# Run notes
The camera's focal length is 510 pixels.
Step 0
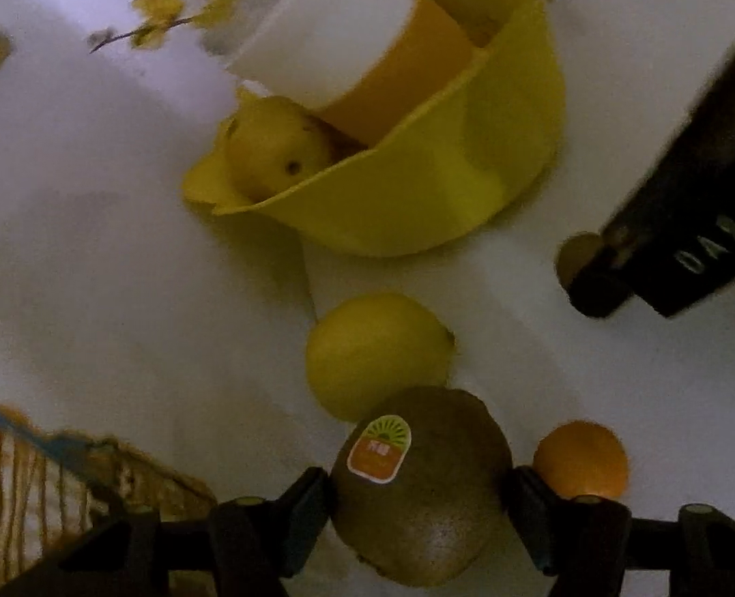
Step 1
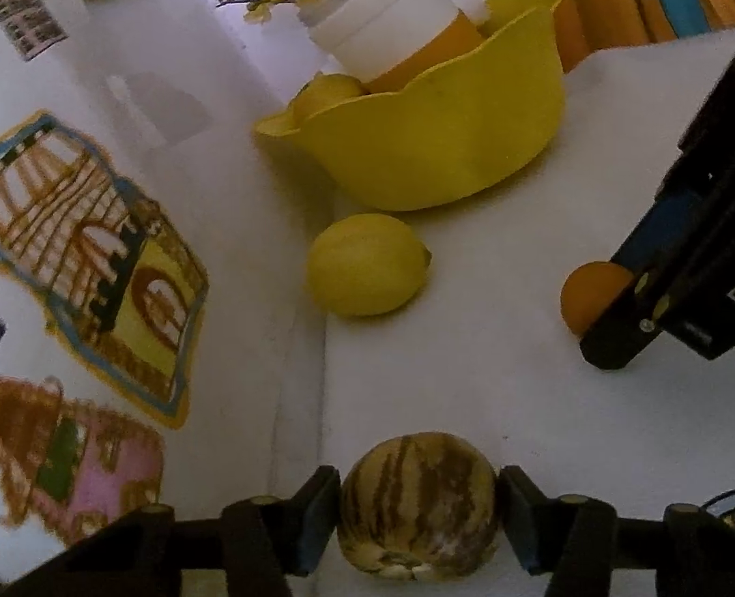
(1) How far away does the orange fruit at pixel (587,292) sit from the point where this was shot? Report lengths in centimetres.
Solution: 17.1cm.
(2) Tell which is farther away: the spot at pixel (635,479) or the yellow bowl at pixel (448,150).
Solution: The yellow bowl at pixel (448,150).
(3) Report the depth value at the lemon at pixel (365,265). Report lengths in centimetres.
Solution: 24.8cm.
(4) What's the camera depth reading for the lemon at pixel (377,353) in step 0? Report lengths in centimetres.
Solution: 19.6cm.
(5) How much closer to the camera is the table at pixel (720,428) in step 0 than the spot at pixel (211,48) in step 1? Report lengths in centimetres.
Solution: 17.8cm.
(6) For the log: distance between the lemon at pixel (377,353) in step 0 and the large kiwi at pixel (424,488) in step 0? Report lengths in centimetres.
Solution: 7.4cm.
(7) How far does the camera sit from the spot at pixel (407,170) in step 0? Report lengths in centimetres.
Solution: 18.5cm.
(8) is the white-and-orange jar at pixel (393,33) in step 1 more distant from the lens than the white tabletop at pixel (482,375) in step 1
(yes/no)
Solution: Yes.
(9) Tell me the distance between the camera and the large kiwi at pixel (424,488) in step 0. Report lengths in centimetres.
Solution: 13.0cm.
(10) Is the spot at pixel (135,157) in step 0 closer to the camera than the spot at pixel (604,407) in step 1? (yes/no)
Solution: No.
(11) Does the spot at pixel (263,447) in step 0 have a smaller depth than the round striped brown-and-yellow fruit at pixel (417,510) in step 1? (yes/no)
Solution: No.
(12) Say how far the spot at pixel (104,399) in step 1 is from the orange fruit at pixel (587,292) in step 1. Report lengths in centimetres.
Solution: 16.1cm.
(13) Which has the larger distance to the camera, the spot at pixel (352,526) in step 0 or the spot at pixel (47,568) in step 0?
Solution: The spot at pixel (352,526) in step 0.
